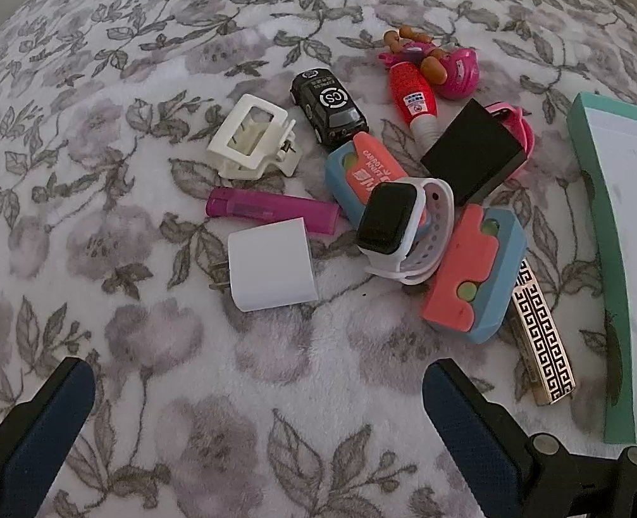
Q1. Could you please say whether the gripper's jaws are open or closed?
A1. Wide open

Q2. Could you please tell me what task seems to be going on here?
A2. The gripper seems to be about to pick up small items from a pile on a bed or blanket.

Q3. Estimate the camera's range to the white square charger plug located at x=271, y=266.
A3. 0.191 m

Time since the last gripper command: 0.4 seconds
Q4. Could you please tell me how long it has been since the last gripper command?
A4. It has been 0.4 seconds since the last gripper command.

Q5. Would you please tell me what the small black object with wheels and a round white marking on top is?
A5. It is a black toy car.

